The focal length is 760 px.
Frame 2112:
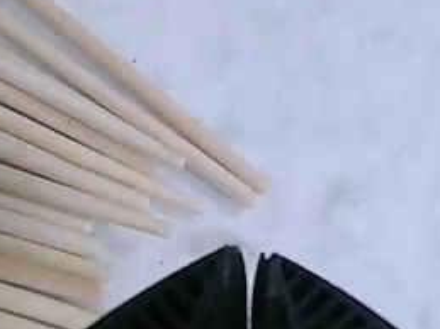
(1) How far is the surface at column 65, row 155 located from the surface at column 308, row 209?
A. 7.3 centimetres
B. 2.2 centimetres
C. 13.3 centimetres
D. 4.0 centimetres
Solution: A
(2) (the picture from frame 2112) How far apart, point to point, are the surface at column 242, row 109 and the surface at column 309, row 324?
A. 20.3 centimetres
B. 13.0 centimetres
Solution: B
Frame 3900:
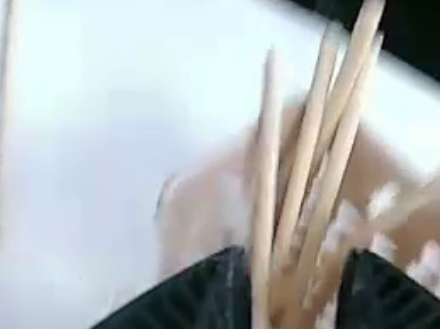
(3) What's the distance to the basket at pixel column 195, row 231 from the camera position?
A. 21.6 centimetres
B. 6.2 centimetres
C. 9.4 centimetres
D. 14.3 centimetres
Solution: A
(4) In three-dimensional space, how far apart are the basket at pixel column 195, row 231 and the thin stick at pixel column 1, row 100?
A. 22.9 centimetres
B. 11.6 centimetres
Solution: A
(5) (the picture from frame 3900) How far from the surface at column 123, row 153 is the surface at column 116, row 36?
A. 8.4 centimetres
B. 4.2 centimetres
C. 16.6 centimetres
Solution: A
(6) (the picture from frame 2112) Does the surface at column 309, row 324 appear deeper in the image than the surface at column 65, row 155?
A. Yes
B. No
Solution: B
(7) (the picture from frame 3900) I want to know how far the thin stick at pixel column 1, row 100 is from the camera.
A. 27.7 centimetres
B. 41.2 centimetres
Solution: B
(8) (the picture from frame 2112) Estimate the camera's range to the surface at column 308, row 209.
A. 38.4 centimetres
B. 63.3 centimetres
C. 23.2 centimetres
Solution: C
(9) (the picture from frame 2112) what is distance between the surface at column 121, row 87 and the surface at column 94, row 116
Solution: 1.2 centimetres
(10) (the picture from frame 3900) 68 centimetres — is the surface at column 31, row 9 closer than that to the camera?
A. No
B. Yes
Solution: B
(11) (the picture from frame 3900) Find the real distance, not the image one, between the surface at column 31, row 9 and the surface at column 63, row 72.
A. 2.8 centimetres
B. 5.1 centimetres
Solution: B
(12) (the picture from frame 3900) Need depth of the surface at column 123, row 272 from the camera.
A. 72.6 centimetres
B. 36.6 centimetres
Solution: B
